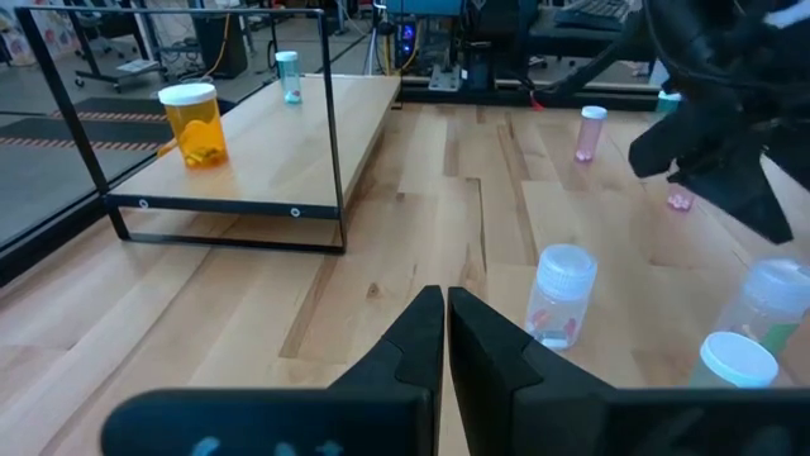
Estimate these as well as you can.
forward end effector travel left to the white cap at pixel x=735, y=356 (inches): 2.1
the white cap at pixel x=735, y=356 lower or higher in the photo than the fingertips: lower
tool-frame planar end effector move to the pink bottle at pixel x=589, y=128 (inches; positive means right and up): [+7.7, +0.3]
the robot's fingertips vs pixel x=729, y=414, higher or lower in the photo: higher
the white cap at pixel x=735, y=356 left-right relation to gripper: right
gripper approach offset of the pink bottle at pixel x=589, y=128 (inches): 15.1
